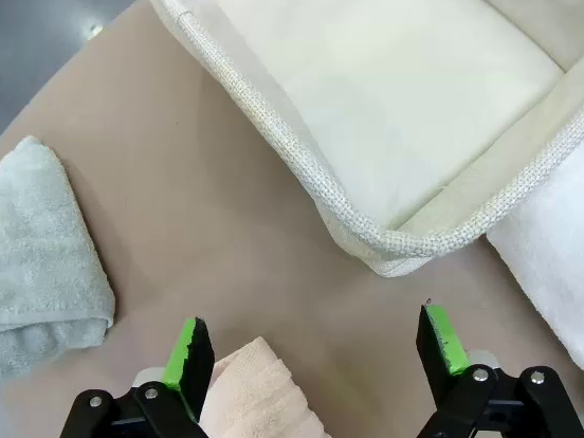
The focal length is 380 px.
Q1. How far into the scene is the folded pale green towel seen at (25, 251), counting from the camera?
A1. 199 millimeters.

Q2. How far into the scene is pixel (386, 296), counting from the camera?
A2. 239 millimeters.

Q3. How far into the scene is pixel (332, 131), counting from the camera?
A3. 250 millimeters.

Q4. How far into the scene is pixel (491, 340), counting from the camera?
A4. 224 millimeters.

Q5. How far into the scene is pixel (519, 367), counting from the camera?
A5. 217 millimeters.

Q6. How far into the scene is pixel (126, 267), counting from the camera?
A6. 272 millimeters.

